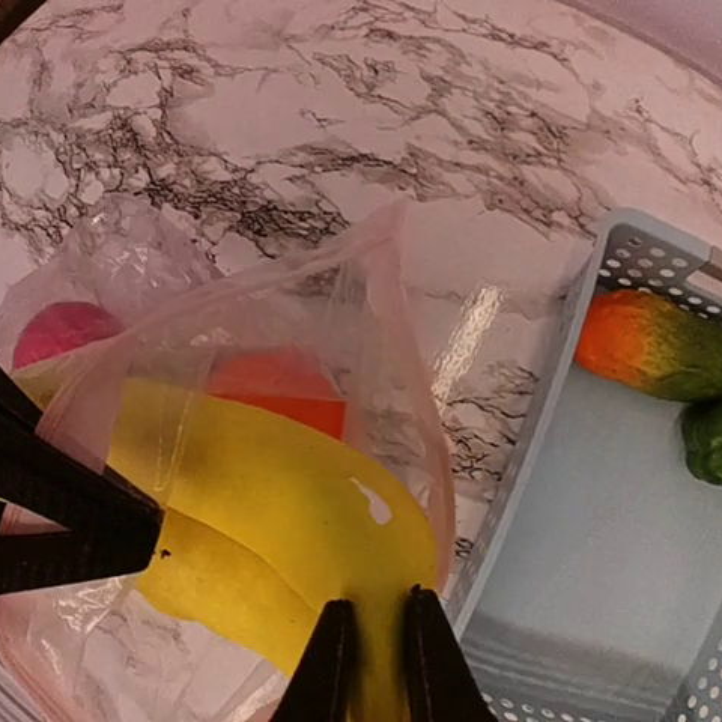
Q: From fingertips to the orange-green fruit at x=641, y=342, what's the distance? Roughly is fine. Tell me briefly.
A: 23cm, roughly.
